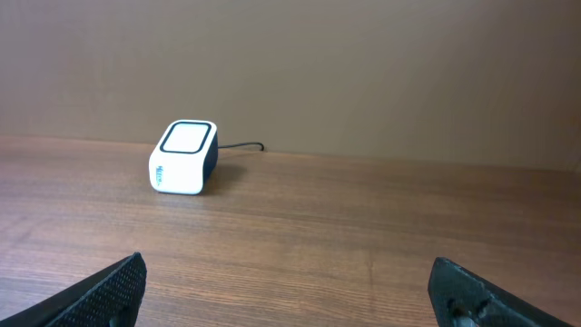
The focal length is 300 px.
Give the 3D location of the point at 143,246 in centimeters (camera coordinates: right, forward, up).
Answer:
(-18.0, 36.6, -10.5)

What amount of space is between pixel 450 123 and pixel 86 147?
763 mm

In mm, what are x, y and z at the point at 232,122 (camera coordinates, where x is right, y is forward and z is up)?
(-116, 624, 85)

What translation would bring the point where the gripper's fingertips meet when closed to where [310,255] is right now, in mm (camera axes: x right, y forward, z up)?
(27, 265, -79)

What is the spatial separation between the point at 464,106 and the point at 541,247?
279 millimetres

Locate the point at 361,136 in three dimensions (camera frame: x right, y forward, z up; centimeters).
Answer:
(15.2, 60.7, 5.3)

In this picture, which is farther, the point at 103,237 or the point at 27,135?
the point at 27,135

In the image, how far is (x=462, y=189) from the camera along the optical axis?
20.24 inches

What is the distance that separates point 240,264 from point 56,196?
1.119 ft

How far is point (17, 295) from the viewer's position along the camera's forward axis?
0.30 metres

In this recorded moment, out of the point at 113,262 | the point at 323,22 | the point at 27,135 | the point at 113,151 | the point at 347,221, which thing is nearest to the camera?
the point at 113,262

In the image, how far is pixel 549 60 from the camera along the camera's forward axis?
50.8 cm

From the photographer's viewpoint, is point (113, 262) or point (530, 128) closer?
point (113, 262)

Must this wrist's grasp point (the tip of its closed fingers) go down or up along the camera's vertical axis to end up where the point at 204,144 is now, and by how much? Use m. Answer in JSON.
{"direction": "up", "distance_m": 0.064}

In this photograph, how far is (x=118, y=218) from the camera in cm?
41.6

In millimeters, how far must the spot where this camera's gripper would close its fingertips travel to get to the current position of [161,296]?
263

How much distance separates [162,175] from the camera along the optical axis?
465mm

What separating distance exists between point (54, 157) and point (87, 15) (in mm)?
286

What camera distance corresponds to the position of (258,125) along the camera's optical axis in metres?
0.62

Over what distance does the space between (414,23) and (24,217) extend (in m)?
0.68

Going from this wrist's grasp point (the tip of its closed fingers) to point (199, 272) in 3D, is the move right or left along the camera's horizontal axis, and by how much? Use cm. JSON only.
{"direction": "left", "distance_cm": 9.9}

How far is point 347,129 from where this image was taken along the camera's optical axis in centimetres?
60.4

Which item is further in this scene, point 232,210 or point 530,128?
point 530,128

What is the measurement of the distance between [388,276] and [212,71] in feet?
1.56

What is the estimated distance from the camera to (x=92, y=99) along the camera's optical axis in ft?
2.09

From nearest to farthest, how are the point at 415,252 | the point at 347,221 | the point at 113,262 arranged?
the point at 113,262
the point at 415,252
the point at 347,221

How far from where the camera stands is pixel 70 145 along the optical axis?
64.1 centimetres
